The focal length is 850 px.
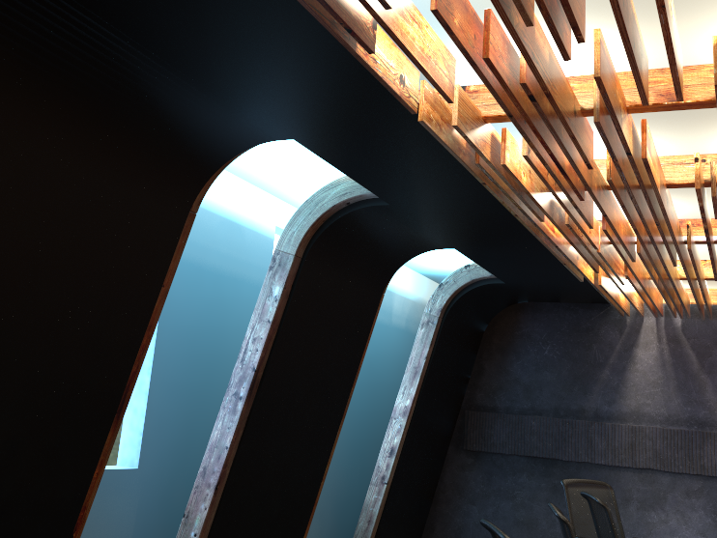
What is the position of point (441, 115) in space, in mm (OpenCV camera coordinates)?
(407, -753, 4127)

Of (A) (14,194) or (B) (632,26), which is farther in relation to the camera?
(A) (14,194)

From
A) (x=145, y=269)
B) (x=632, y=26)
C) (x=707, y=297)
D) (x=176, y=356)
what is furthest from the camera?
(x=707, y=297)

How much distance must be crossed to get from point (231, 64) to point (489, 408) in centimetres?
748

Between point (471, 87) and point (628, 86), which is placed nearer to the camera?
point (628, 86)

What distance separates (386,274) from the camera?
7.48 metres

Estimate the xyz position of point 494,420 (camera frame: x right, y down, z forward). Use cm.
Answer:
(159, 177, 1034)

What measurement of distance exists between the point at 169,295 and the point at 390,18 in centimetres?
424

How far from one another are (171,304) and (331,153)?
97.5 inches

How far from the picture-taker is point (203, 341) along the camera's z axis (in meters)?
7.17

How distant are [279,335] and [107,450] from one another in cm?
166

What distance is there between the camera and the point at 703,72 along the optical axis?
12.7 ft

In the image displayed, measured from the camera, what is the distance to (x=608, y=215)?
5388 millimetres

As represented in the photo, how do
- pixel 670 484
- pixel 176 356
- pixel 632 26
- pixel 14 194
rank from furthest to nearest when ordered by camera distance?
1. pixel 670 484
2. pixel 176 356
3. pixel 14 194
4. pixel 632 26

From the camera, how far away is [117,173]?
14.0ft

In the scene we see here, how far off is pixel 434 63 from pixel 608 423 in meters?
7.35

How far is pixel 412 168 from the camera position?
5.09 metres

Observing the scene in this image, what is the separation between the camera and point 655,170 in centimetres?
458

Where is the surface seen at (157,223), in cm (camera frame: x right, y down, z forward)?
(-112, -25, 467)

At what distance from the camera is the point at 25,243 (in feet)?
12.8

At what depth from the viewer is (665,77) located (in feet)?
12.9

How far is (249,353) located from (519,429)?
5.00 meters
